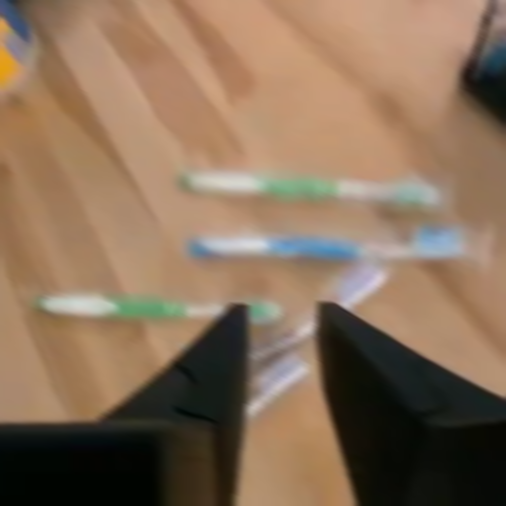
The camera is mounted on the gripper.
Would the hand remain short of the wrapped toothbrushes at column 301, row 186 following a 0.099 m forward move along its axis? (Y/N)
Y.
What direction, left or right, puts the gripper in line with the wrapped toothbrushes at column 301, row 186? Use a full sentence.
To line up with the wrapped toothbrushes at column 301, row 186, the gripper must shift right.
